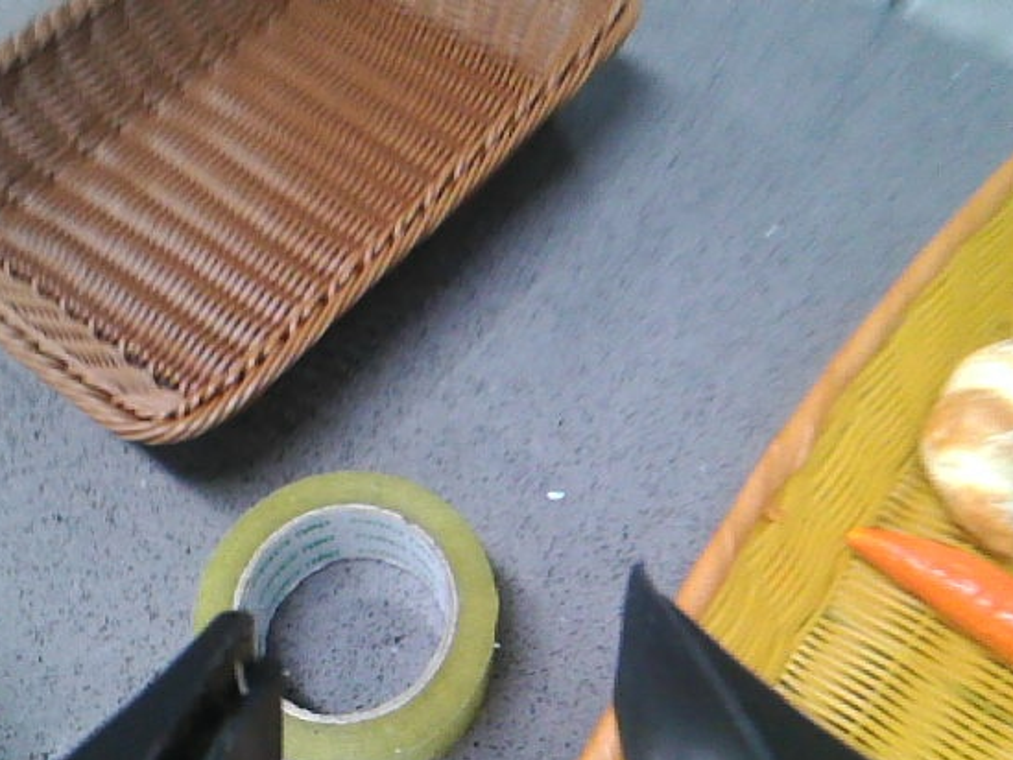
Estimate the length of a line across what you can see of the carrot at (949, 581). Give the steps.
True span ≈ 2.5 cm
Edges: (932, 606), (970, 551)
Span in the image = √((970 − 932)² + (606 − 551)²) = 67 px
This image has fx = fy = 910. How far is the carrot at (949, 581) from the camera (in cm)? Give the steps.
Distance = focal length × true span / span in the image = 910 × 2.5 / 67 = 34.0 cm
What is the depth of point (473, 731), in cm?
35.1
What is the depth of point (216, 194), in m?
0.479
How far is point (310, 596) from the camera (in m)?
0.381
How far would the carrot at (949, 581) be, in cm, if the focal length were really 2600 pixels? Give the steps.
Distance = focal length × true span / span in the image = 2600 × 2.5 / 67 = 97.0 cm
